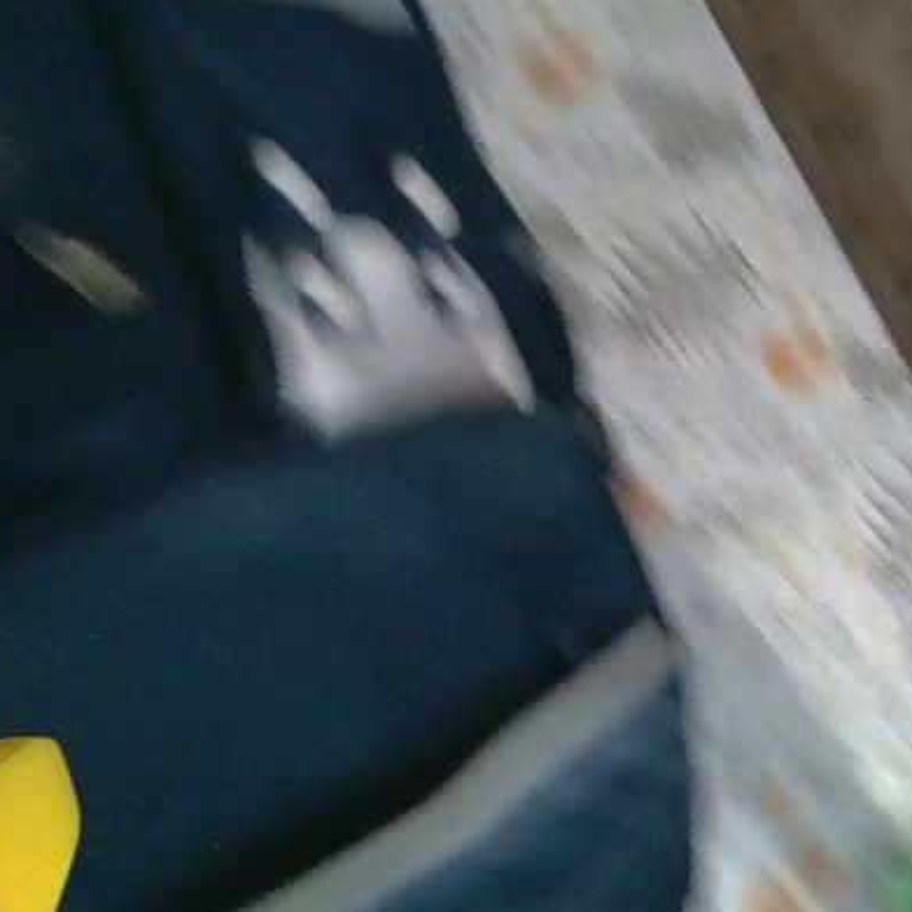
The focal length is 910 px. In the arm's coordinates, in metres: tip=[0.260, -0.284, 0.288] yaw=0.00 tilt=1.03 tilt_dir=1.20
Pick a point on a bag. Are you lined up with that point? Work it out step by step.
Bag: at (197, 605)
Where the gripper would land if it went straight down: (192, 847)
Gap right in the image ≈ -0.008 m
Gap up in the image ≈ 0.053 m
Image right, in the arm's axes = (cos(yaw), sin(yaw)) = (cos(0.00), sin(0.00)) = (1.000, 0.000)
Image up, in the arm's axes = (-sin(yaw), cos(yaw)) = (0.000, 1.000)
Move = gap right · image right + gap up · image up = -0.008 · (1.000, 0.000) + 0.053 · (0.000, 1.000) = (-0.008, 0.053) m
Goal = tip + move = (0.260, -0.284) + (-0.008, 0.053) = (0.252, -0.231) m
Length of the move = √((-0.008)² + 0.053²) = 0.054 m
Lined up (within 0.02 m)? 0.054 ≥ 0.02, so no
